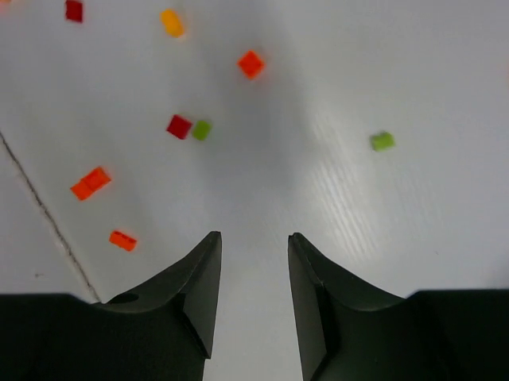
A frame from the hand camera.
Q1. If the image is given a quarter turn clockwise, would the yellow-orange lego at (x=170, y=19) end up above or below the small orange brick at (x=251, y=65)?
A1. above

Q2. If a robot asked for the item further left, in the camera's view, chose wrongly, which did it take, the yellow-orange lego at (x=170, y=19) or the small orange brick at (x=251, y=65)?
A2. the small orange brick

